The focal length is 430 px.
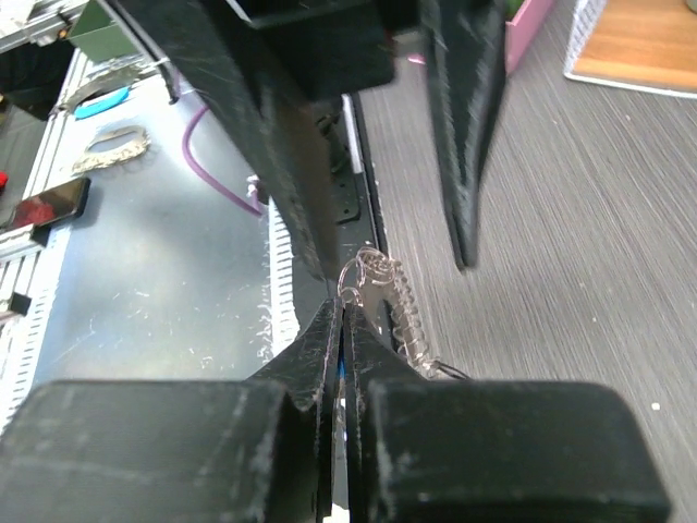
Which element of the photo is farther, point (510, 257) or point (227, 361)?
point (227, 361)

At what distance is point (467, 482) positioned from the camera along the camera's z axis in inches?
1.18

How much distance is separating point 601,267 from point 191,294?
17.73 inches

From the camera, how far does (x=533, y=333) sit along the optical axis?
38.8 cm

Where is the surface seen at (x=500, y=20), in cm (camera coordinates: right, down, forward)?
(3.8, -6.1, 10.6)

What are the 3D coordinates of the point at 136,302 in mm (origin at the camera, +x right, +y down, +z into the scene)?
(-273, 53, 543)

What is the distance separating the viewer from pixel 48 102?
139.7 cm

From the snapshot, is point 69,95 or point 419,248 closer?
point 419,248

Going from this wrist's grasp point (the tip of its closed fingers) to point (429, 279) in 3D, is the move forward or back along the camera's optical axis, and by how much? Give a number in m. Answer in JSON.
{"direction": "forward", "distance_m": 0.293}

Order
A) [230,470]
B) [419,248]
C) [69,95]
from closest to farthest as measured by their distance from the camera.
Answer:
[230,470] → [419,248] → [69,95]

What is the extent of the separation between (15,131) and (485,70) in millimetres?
3268

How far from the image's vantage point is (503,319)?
0.402 meters

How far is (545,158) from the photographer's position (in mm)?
467

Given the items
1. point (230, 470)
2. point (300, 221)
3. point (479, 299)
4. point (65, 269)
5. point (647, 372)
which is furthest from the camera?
point (65, 269)

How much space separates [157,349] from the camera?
0.500 metres

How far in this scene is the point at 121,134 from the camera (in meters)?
0.724

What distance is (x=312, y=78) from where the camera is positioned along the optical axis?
161mm

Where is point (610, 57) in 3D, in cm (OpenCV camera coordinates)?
(30.1, -23.6, 48.8)

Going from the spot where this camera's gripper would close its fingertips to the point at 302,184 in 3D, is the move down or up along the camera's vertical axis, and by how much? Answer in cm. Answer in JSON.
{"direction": "up", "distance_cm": 4.4}

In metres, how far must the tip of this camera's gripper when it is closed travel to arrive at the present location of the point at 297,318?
0.321

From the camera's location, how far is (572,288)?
1.299 feet

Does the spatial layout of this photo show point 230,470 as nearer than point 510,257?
Yes

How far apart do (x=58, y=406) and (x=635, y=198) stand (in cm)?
49.5

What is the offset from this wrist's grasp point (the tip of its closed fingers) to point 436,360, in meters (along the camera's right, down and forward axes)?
(0.084, 0.075, 0.252)

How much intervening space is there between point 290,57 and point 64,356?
552 millimetres

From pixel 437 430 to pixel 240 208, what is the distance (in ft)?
1.832

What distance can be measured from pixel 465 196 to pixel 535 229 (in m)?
0.341
